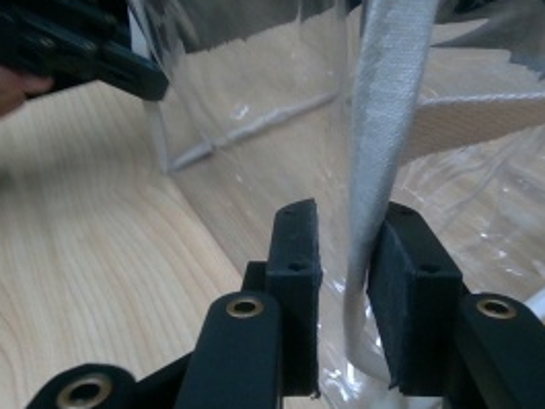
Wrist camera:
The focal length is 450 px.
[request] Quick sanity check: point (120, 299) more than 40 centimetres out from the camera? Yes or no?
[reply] no
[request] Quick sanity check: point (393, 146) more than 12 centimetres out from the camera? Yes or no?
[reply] no
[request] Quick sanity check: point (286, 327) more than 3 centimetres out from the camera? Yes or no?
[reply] yes
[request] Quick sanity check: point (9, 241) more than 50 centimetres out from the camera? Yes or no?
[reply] no
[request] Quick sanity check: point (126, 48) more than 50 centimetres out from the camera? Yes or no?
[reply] no
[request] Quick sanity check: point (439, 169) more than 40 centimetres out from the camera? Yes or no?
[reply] no
